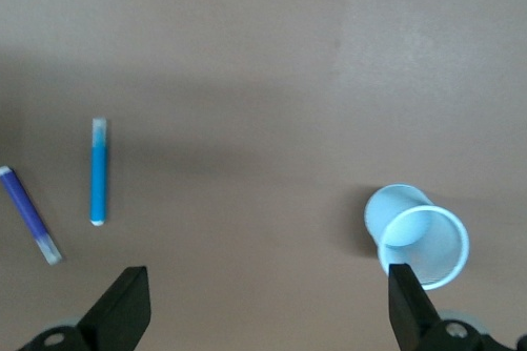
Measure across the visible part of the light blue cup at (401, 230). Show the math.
Actual size ≈ 12.4 cm
Opposite edges: (366, 205), (459, 271)
Size in pixels = √((459 − 366)² + (271 − 205)²) = 114 px
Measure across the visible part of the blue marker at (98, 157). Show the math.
Actual size ≈ 13.2 cm
Opposite edges: (98, 118), (98, 225)
Size in pixels = 225 − 118 = 107 px
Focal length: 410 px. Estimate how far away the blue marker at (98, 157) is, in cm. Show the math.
Depth = focal length × actual size / size in pixels = 410 × 13.2 / 107 = 50.6 cm
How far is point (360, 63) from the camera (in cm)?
47.9
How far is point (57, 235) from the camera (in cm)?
51.3
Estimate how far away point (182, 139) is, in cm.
49.5
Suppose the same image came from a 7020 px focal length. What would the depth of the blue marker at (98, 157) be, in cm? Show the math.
Depth = focal length × actual size / size in pixels = 7020 × 13.2 / 107 = 866.0 cm
